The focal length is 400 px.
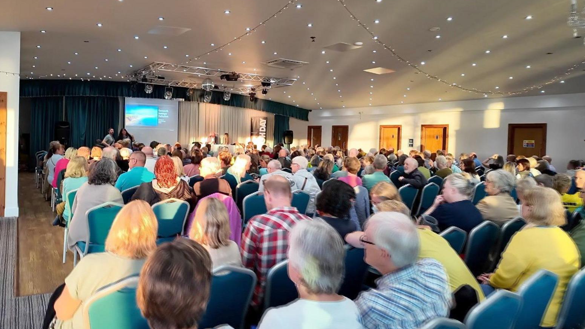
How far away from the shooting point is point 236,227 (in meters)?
3.62

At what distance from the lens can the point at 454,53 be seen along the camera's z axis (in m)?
9.95

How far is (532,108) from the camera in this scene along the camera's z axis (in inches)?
607

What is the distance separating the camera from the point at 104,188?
12.6 ft

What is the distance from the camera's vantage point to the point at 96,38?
8.99m

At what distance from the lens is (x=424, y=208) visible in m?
6.28

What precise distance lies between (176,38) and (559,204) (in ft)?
27.9

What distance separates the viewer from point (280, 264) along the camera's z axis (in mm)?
2031

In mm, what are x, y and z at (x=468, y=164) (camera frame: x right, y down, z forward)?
(2979, -3, 6780)

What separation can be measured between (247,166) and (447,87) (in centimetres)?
1069

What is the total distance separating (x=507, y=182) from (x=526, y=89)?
40.3 feet

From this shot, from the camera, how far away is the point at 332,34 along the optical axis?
8.73 metres

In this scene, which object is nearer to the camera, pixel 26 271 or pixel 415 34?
pixel 26 271

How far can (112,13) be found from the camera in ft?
23.9

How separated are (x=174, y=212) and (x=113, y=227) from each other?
154 centimetres

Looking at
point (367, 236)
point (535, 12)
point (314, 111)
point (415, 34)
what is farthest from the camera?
point (314, 111)

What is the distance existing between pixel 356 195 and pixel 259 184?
1.31m

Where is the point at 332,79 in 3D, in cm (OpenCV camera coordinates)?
(140, -301, 1420)

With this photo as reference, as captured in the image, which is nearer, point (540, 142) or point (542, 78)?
point (542, 78)

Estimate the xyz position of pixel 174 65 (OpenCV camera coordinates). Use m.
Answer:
(-3.61, -3.05, 12.44)

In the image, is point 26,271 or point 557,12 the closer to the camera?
point 26,271

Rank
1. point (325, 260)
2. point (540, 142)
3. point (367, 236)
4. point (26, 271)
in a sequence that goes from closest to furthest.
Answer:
point (325, 260), point (367, 236), point (26, 271), point (540, 142)

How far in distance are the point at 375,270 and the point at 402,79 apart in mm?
12149
